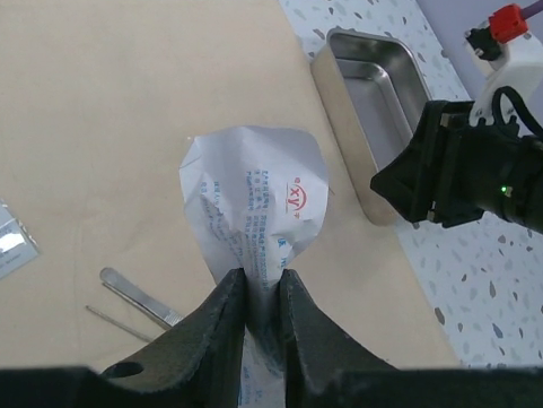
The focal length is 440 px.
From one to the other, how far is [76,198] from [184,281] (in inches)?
4.09

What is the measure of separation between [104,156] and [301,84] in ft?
0.818

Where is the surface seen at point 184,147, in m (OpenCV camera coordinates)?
(-0.078, -0.051, 0.399)

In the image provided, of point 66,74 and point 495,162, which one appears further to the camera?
point 66,74

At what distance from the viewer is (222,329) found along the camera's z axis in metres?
0.093

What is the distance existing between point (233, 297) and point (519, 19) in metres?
0.292

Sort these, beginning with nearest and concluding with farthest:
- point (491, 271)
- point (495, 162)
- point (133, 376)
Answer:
1. point (133, 376)
2. point (495, 162)
3. point (491, 271)

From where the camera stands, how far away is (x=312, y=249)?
0.431 m

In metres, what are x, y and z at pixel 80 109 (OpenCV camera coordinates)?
(-0.155, -0.077, 0.362)

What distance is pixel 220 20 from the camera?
0.479m

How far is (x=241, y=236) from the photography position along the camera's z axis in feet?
0.438

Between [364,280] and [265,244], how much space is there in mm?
340

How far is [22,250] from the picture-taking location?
0.995 feet

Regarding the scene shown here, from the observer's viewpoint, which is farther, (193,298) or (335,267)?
(335,267)

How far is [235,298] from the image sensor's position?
0.115 metres

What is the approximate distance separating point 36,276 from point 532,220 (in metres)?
0.339

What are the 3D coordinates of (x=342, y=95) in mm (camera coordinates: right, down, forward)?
(79, -120, 482)

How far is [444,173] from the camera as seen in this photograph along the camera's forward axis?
33.4 centimetres

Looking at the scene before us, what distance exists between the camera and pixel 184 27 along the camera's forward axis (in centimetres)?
44.9

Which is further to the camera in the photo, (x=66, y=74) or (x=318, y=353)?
(x=66, y=74)

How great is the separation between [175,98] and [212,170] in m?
0.295

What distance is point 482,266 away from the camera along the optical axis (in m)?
0.564

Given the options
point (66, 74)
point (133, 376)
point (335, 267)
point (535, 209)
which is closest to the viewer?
point (133, 376)
